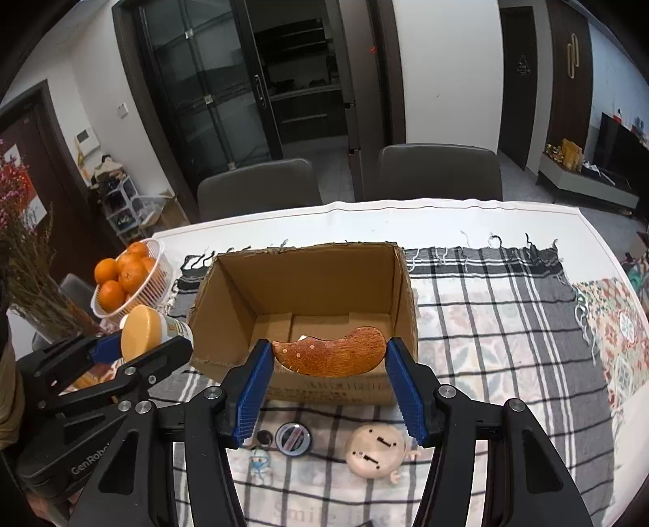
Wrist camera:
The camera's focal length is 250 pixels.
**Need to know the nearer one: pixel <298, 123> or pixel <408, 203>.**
Pixel <408, 203>.

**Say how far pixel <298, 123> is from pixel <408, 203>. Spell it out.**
Two thousand nine hundred fourteen millimetres.

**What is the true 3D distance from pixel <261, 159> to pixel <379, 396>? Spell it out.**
One thousand five hundred sixty-two millimetres.

